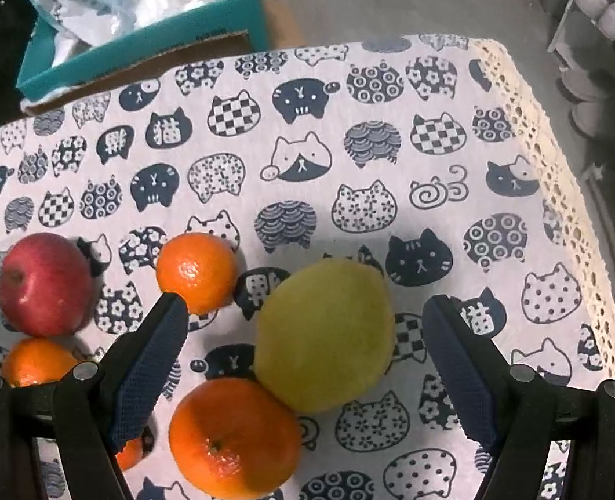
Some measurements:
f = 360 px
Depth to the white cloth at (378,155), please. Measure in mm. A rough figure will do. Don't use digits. Two hundred thirty-nine millimetres
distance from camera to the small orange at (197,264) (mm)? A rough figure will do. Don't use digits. One hundred eighty-seven millimetres
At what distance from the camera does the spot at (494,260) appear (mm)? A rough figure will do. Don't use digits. One hundred ninety-nine millimetres
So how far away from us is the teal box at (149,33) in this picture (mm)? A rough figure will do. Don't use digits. Three hundred thirty-three millimetres
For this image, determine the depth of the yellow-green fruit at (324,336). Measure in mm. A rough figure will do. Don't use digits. One hundred fifty-one millimetres
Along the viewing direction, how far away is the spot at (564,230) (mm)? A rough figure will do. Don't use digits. One hundred eighty-eight millimetres
